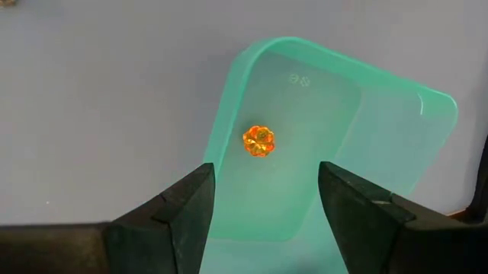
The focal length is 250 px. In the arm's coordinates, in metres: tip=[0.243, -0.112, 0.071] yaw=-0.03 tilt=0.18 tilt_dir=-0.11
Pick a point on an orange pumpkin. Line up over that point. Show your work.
Orange pumpkin: at (258, 141)
Going straight down, the gripper lands at: (238, 124)
Error right in the picture: about 0.013 m
Error up in the picture: about -0.011 m
Picture right, in the arm's axes = (cos(yaw), sin(yaw)) = (cos(-0.03), sin(-0.03)) = (1.000, -0.030)
Picture up, in the arm's axes = (-sin(yaw), cos(yaw)) = (0.030, 1.000)
Move = error right * picture right + error up * picture up = 0.013 * (1.000, -0.030) + (-0.011) * (0.030, 1.000) = (0.013, -0.011) m
Goal = tip + move = (0.243, -0.112) + (0.013, -0.011) = (0.256, -0.123) m
Length of the move = sqrt(0.013^2 + (-0.011)^2) = 0.017 m
Lined up before moving (within 0.02 m)? 0.017 < 0.02, so yes
